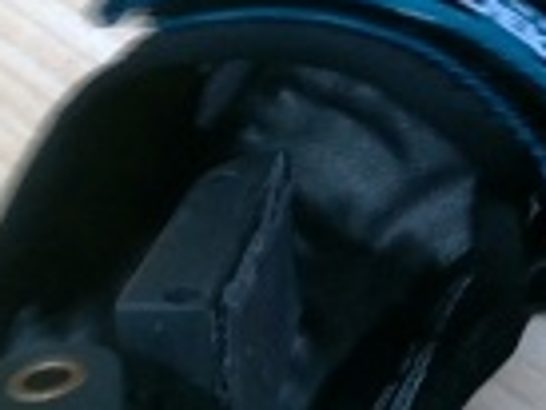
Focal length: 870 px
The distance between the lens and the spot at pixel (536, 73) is 9.0 cm.
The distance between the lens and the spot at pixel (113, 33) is 19.3 cm.
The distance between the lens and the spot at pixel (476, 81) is 9.2 cm.
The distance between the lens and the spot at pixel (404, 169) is 10.2 cm.
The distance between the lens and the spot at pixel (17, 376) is 7.0 cm.
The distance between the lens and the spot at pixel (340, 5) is 9.6 cm.
